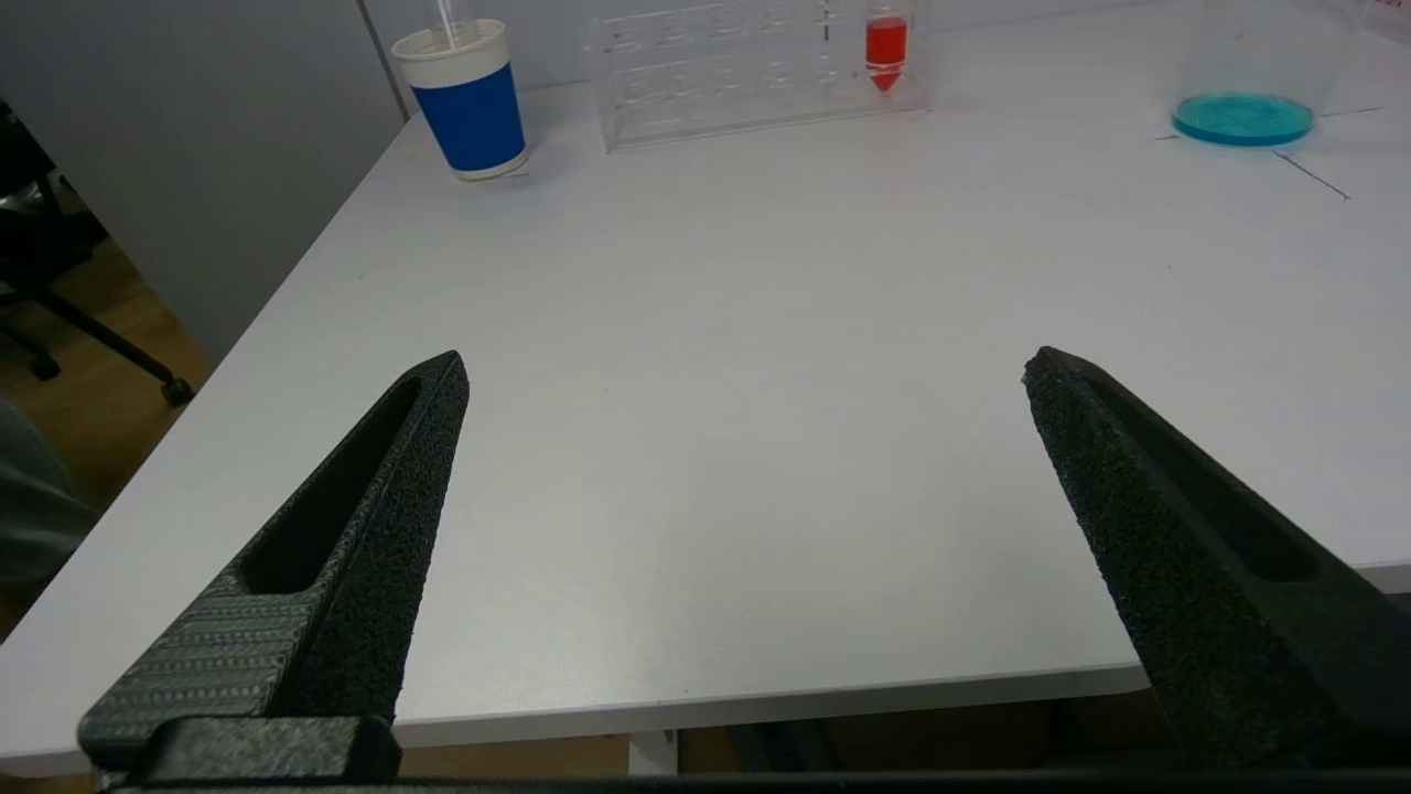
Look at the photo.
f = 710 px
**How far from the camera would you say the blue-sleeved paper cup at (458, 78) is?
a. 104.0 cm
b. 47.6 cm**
b. 47.6 cm

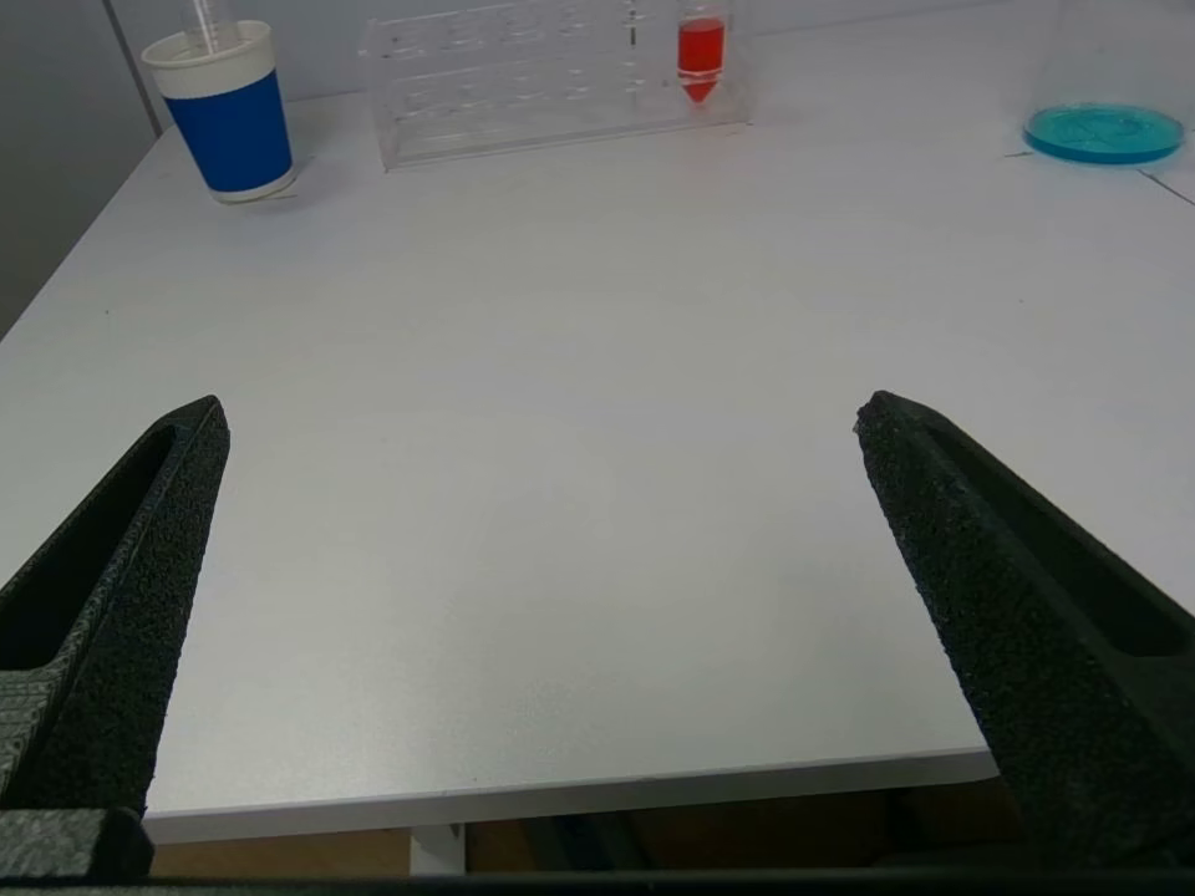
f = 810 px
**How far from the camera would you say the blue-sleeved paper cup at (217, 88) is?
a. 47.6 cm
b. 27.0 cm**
a. 47.6 cm

